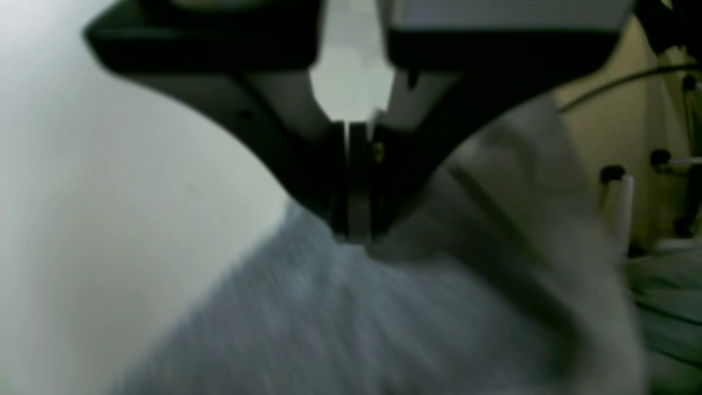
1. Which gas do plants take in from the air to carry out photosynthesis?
Plants take in carbon dioxide.
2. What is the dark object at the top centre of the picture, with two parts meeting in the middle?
It is a robot-style gripper with two dark fingers.
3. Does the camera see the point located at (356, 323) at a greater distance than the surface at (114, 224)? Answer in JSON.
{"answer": true}
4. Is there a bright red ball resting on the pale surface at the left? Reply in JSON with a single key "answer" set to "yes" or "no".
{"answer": "no"}
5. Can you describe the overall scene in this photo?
A dark two-fingered gripper reaches down from the top of the view over blurry grey fabric. The fabric lies against a pale, smooth surface on the left. On the right is a dim background with a dark cable and some thin, pale rods with dark ends.
